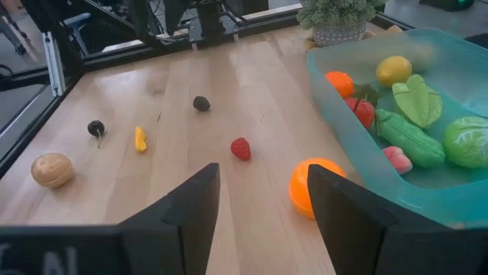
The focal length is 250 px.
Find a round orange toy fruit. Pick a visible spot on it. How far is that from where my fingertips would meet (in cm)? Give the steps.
Where the fingertips would meet: at (267, 177), depth ≈ 10.9 cm
Round orange toy fruit: at (339, 79), depth ≈ 33.9 cm
Ahead = object depth − fingertip depth = 33.9 − 10.9 = 23.0 cm
Right of the fingertips ≈ 12.2 cm
Down from the fingertips ≈ -9.5 cm
Distance = √(ahead² + right² + down²) = √(23.0² + 12.2² + (-9.5)²) = 27.7 cm
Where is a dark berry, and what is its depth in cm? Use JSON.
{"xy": [200, 102], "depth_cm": 39.2}
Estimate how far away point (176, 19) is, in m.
0.33
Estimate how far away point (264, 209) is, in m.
0.25
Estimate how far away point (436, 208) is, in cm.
18.4
